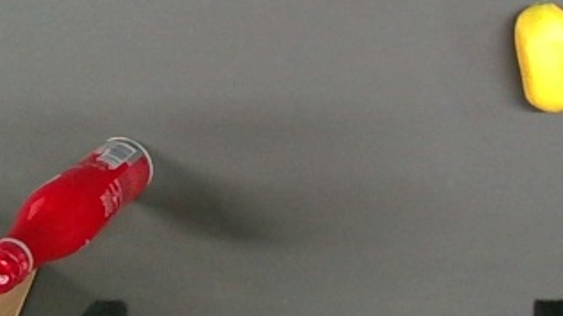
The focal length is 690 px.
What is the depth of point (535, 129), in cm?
55.3
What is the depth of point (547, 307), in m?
0.13
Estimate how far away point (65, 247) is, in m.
0.46
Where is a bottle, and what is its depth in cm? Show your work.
Position in the image: (63, 215)
Edge pixels: (35, 190), (85, 244)
Size in pixels = sqrt((85 - 35)^2 + (244 - 190)^2) = 74 px
Real size ≈ 5.0 cm
Depth = focal length * real size / size in pixels = 690 * 5.0 / 74 = 46.6 cm
